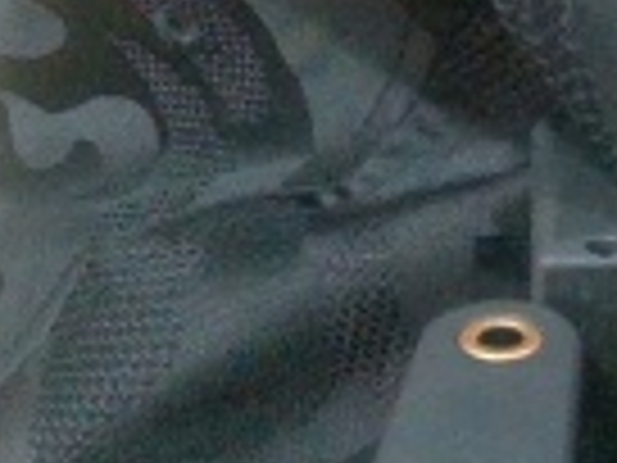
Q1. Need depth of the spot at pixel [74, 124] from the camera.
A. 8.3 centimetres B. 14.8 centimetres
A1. B

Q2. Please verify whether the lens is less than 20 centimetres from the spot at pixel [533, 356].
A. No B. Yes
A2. B

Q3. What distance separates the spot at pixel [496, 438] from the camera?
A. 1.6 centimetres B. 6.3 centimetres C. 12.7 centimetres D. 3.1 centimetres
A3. B

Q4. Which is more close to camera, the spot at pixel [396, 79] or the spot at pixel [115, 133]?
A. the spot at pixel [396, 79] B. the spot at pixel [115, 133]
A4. A

